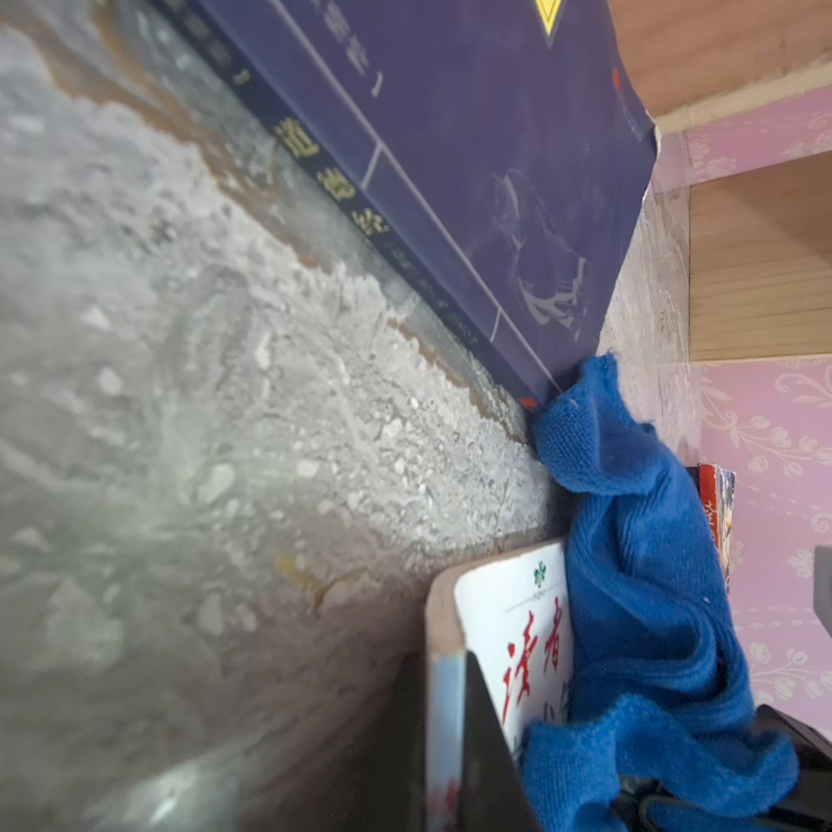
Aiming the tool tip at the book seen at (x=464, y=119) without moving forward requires zero inches right and four inches up.
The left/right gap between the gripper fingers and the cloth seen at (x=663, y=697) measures three inches right.
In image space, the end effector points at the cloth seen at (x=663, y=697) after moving down.
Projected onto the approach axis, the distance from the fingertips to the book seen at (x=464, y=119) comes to two inches.
